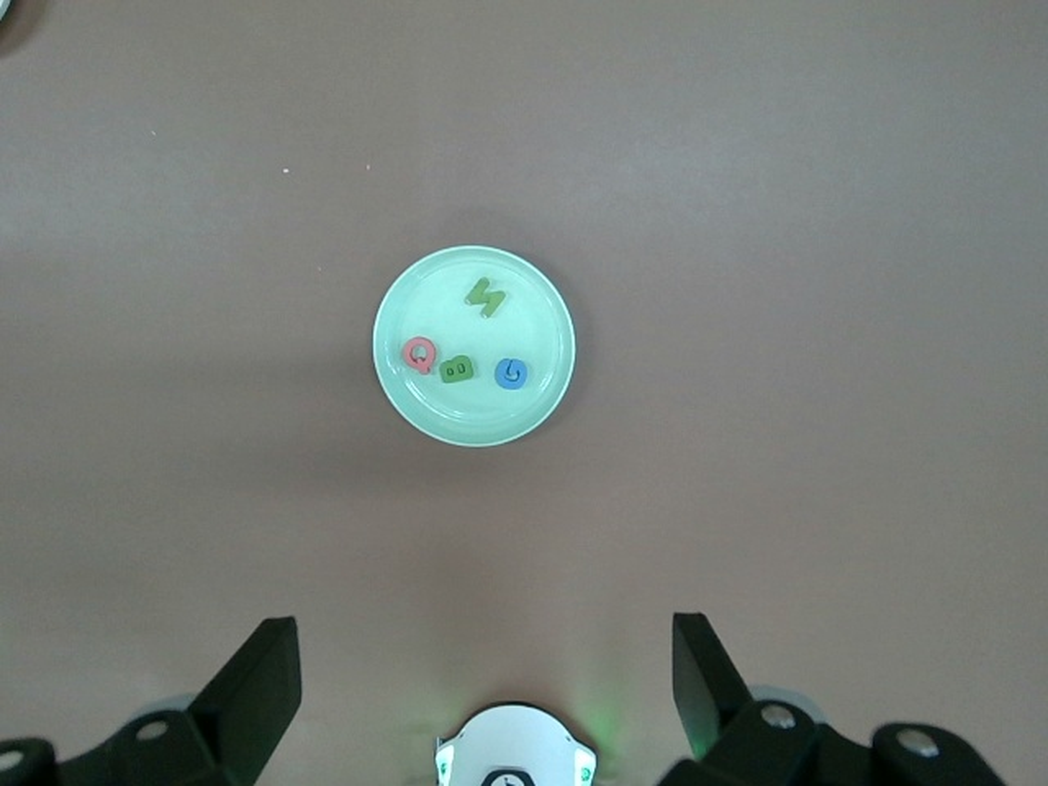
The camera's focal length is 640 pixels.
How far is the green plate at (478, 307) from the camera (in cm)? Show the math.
True size ≈ 19.8 cm
Opposite edges: (474, 246), (474, 446)
Apparent size = 446 - 246 = 200 px
Distance = focal length · true size / apparent size = 640 · 19.8 / 200 = 63.4 cm
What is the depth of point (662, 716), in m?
0.728
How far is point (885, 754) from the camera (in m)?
0.094
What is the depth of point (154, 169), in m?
0.620
